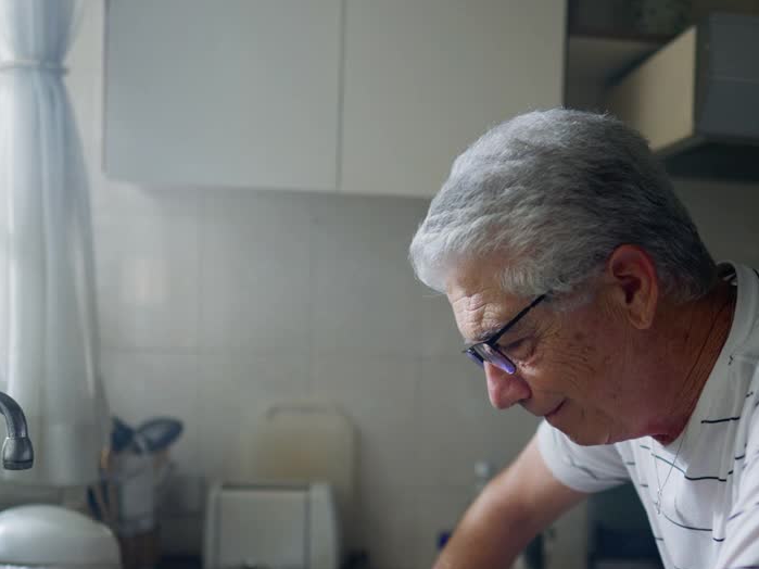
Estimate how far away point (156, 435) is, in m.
1.931
